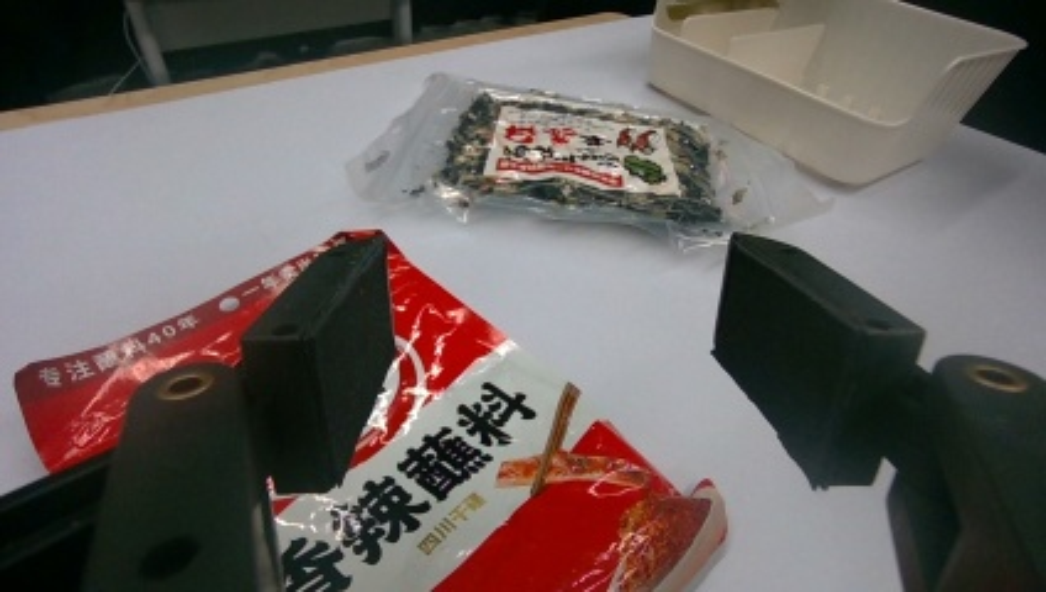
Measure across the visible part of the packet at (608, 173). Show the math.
Physical span ~ 27.8 cm
Edges: (383, 135), (821, 209)
Span in the image = sqrt((821 - 383)**2 + (209 - 135)**2) = 444 px
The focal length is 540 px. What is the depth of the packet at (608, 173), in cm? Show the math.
Depth = focal length * physical span / span in the image = 540 * 27.8 / 444 = 33.8 cm
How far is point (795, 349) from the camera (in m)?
0.086
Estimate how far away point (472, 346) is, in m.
0.235
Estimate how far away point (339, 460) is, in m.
0.079
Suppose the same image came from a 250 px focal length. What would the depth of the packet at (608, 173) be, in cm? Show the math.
Depth = focal length * physical span / span in the image = 250 * 27.8 / 444 = 15.7 cm
